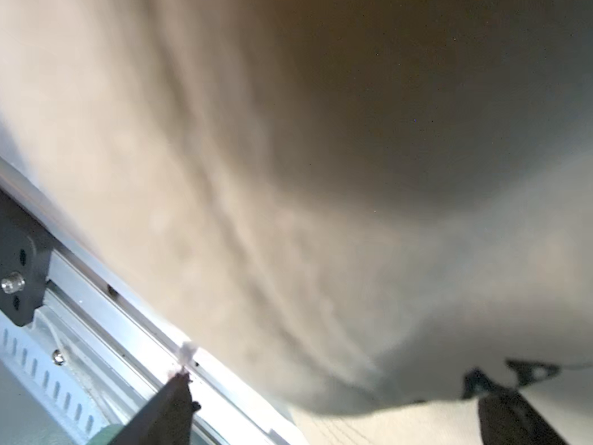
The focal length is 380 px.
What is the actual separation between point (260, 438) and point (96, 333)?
121 millimetres

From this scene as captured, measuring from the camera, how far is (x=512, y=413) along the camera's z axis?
7.8 cm

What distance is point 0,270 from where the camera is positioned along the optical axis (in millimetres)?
268

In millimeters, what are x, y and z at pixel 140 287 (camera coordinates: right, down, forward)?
(-82, 31, 219)

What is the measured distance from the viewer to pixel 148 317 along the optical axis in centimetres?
22.6

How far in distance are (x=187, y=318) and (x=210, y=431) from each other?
0.207 feet

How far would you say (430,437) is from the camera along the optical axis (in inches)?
6.08

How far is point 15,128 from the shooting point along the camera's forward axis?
23.8cm

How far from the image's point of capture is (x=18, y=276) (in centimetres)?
25.9

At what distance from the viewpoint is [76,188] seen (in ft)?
0.737

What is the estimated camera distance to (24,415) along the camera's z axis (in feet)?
1.046

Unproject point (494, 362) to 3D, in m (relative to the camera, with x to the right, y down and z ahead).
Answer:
(0.069, 0.044, 0.130)

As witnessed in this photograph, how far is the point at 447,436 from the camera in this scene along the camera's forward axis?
15.0 centimetres

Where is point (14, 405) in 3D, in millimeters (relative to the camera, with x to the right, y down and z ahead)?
(-206, 124, 321)
